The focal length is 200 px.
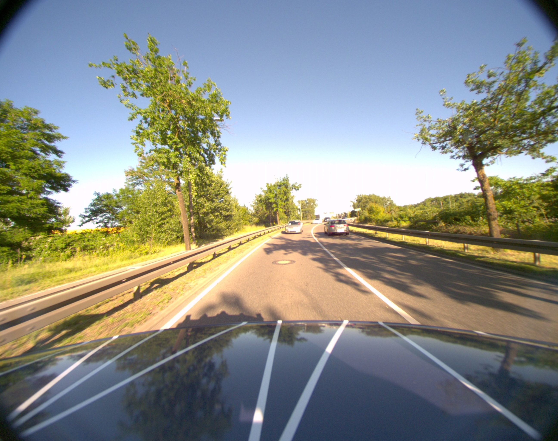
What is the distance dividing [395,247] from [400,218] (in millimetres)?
12119

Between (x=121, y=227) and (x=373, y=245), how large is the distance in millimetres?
23933

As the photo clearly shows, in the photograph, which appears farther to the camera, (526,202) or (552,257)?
(526,202)

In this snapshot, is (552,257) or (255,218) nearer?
(552,257)

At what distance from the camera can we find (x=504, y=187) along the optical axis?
10361 mm

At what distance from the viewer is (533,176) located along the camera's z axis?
35.7 ft

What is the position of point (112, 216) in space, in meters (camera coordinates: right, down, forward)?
(-16.37, -0.57, 19.09)

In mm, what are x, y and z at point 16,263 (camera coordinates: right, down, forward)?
(-13116, 2029, 9739)

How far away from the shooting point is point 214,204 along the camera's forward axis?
19.1 m

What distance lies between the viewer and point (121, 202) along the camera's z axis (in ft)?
63.4

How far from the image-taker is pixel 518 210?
9900 millimetres

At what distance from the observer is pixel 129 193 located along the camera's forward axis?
63.5ft

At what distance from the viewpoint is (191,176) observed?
6.85 meters

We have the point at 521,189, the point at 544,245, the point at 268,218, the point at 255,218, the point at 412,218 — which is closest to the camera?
the point at 544,245

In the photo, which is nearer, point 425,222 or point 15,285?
point 15,285

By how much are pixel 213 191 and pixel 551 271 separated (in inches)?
802

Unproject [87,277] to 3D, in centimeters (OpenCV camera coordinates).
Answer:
(-664, 188, 677)

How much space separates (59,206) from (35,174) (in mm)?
5128

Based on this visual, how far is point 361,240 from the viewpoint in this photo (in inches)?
553

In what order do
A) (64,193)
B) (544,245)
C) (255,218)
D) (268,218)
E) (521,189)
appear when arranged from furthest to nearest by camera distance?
(255,218), (268,218), (64,193), (521,189), (544,245)

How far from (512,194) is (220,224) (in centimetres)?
2155

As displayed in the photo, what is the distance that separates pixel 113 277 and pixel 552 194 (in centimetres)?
2116

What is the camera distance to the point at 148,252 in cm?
1090
